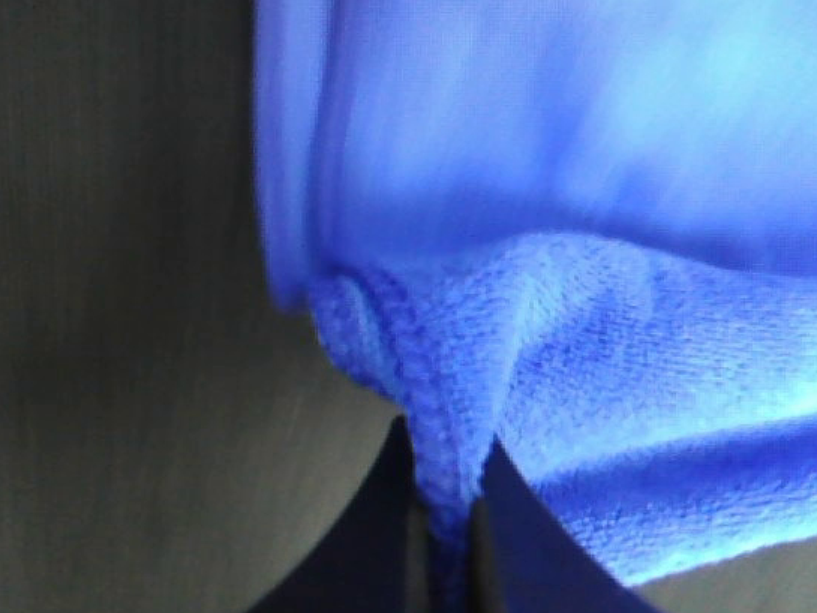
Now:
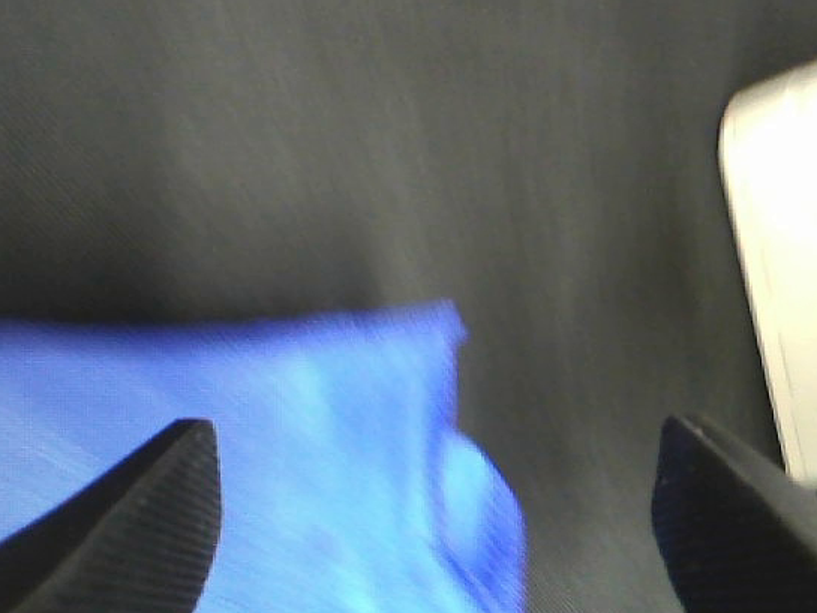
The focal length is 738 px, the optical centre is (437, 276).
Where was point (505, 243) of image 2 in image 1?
out of view
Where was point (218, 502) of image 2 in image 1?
on the gripper
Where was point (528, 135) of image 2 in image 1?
out of view
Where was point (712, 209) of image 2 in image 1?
out of view
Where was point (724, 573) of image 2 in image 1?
on the gripper
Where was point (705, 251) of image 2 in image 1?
out of view
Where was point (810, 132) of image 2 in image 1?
out of view
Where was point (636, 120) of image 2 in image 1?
out of view
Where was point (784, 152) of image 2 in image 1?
out of view
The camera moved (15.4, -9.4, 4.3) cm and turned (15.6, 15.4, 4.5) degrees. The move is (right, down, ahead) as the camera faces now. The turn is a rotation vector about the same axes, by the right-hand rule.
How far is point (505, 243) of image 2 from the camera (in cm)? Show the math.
In image 1: out of view, so can't triangulate
Depth by eye ≈ 32.4 cm
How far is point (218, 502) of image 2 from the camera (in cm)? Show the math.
In image 1: it moves with the camera, so can't triangulate
Depth by eye ≈ 11.9 cm
